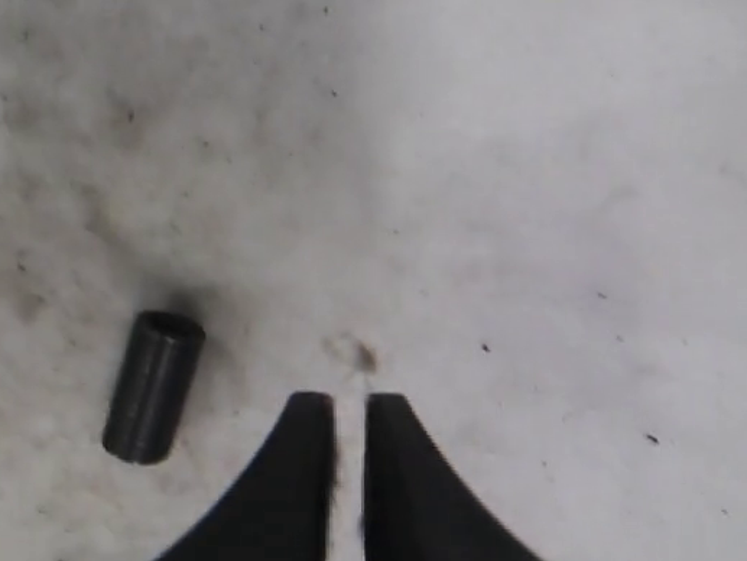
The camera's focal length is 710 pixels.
Question: Roughly how long would you say the short black cylindrical sleeve at (155, 385) is?
[1] 16 cm [2] 4 cm [3] 8 cm
Answer: 2

Question: Measure the width of the short black cylindrical sleeve at (155, 385) from the image. A rough figure will do.
Answer: 2 cm.

Question: Estimate the camera's range to the short black cylindrical sleeve at (155, 385).
[1] 26 cm [2] 12 cm [3] 18 cm
Answer: 3

Question: Could you estimate how far the white cloth-covered worktop at (551, 140) is from the camera?
[1] 72 cm [2] 146 cm [3] 18 cm [4] 36 cm
Answer: 3

